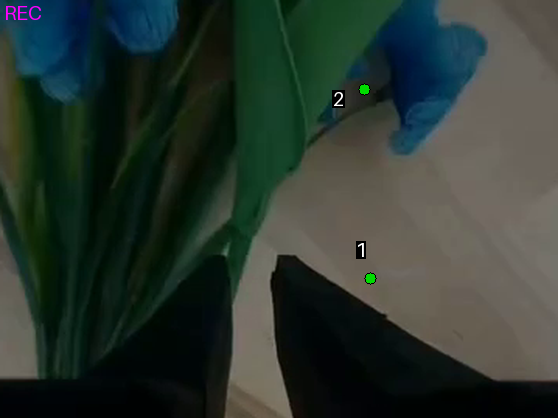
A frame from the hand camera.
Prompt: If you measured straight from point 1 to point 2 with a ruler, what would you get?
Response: Around 5.5 centimetres.

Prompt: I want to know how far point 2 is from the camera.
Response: Around 12.5 centimetres.

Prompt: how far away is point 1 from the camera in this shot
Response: Around 14.9 centimetres.

